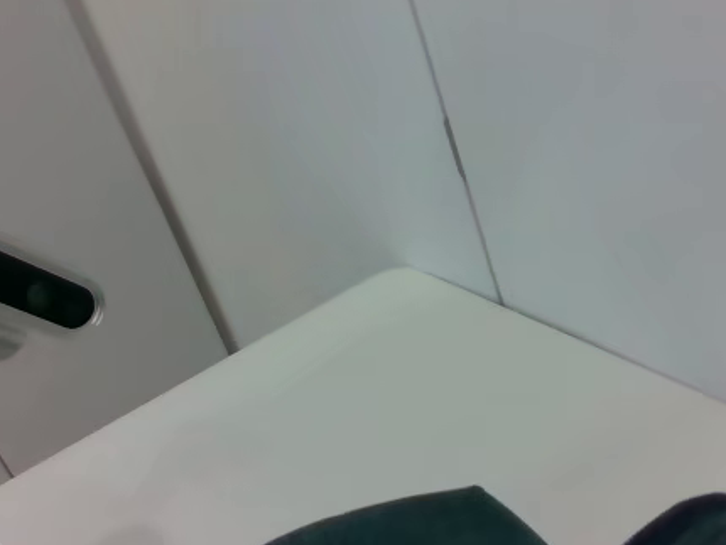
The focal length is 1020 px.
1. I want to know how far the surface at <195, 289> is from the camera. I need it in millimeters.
1385 mm
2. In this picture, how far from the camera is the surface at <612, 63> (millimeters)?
486 mm
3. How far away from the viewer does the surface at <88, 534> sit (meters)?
0.704 m
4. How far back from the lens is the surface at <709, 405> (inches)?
22.4 in
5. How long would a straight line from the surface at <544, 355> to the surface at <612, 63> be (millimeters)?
261 mm
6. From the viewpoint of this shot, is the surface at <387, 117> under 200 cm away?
yep
